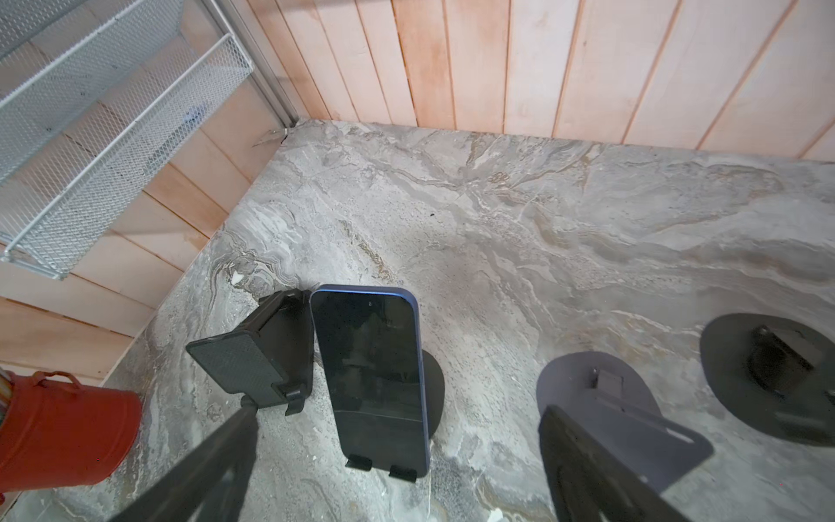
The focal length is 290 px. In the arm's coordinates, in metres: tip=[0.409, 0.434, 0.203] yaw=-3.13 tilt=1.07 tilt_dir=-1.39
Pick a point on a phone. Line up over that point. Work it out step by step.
Phone: pixel (366, 327)
Where the gripper would land: (467, 447)
Error right in the picture ≈ -0.044 m
Error up in the picture ≈ 0.058 m
Picture right, in the arm's axes = (cos(yaw), sin(yaw)) = (cos(-3.13), sin(-3.13)) = (-1.000, -0.012)
Picture up, in the arm's axes = (-sin(yaw), cos(yaw)) = (0.012, -1.000)
Move = error right × picture right + error up × picture up = -0.044 × (-1.000, -0.012) + 0.058 × (0.012, -1.000) = (0.045, -0.057) m
Target = tip + move = (0.409, 0.434) + (0.045, -0.057) = (0.454, 0.377) m
Distance to move = √(0.045² + (-0.057)²) = 0.073 m
Lined up before the move (within 0.02 m)? 0.073 ≥ 0.02, so no
